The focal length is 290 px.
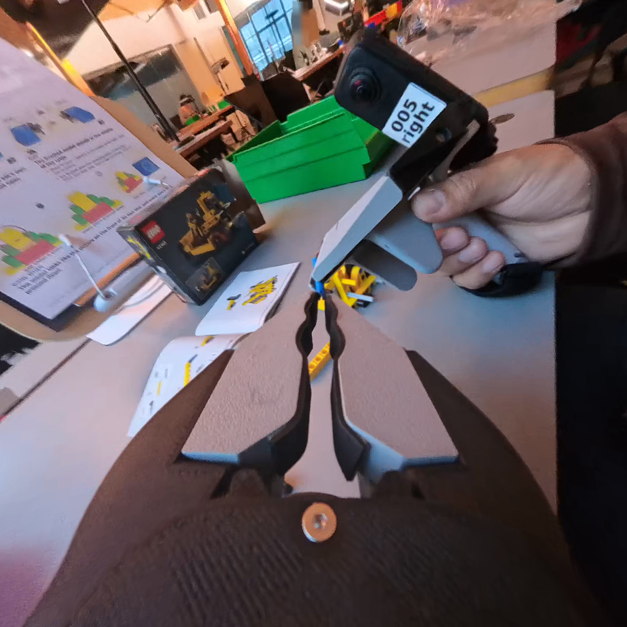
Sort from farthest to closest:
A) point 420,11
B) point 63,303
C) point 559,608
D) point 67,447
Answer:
point 420,11 → point 63,303 → point 67,447 → point 559,608

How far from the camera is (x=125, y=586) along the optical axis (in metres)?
0.042

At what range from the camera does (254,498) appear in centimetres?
5.2

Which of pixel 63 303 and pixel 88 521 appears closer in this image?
pixel 88 521

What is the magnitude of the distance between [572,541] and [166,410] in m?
0.297

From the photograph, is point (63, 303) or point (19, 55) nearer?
point (63, 303)

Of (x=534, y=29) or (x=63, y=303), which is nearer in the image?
(x=63, y=303)

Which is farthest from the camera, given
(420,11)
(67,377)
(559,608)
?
(420,11)

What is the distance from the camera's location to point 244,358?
9.2 cm

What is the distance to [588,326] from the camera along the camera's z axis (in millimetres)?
291

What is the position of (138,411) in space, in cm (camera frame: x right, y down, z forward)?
(-16.7, 9.4, 27.6)

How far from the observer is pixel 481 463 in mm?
60

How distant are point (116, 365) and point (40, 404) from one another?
0.378 feet

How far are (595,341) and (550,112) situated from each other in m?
0.320

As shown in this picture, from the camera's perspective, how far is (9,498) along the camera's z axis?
271 mm

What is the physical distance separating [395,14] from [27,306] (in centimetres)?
587.1

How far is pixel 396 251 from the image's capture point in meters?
0.158

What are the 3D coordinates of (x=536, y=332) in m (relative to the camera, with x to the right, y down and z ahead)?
(0.144, 0.013, 0.179)

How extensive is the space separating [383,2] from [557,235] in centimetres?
643.0

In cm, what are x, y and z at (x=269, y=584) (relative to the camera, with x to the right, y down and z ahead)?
(-0.6, 4.1, 4.2)

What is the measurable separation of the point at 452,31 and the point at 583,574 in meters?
0.967

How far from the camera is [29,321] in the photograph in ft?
1.039

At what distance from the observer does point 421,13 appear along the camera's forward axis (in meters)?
0.672
